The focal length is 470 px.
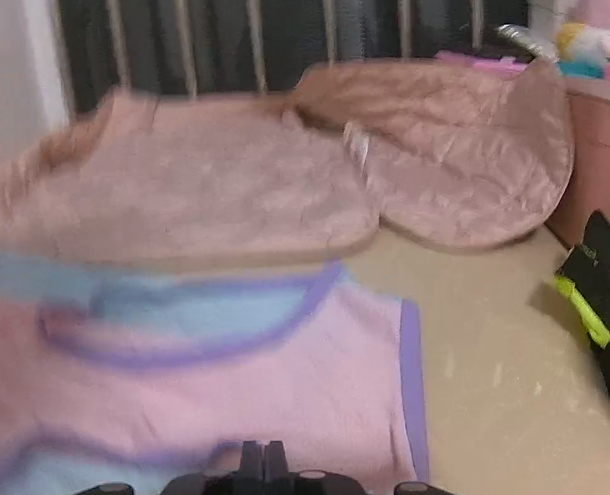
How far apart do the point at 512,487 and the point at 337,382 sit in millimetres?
105

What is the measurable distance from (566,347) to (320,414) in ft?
0.531

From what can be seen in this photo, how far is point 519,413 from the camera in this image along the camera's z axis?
20.8cm

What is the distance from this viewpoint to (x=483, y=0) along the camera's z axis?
73.4 centimetres

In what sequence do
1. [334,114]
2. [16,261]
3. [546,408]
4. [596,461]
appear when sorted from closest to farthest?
[596,461] → [546,408] → [16,261] → [334,114]

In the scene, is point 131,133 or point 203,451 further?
point 131,133

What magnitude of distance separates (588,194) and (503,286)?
120mm

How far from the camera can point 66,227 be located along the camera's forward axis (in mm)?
445

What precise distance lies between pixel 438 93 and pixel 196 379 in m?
0.512

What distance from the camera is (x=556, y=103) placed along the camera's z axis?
35.1 cm

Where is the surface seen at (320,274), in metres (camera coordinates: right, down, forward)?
(0.010, 0.018, 0.315)

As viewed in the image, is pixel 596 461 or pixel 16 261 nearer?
pixel 596 461

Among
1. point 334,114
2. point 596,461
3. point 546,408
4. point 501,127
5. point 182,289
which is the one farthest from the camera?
point 334,114

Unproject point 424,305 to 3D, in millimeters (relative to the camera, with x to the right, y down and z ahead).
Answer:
(78, 36, 297)

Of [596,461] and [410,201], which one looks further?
[410,201]

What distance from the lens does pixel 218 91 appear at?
0.887 metres

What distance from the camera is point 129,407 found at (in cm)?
21.7

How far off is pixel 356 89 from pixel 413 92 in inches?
3.33

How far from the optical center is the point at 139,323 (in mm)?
287

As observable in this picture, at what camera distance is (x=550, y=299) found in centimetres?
30.0

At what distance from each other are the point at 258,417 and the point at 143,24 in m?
0.874

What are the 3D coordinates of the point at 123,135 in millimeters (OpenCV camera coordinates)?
(-315, -212, 778)

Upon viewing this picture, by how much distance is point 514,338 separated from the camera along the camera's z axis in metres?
0.263
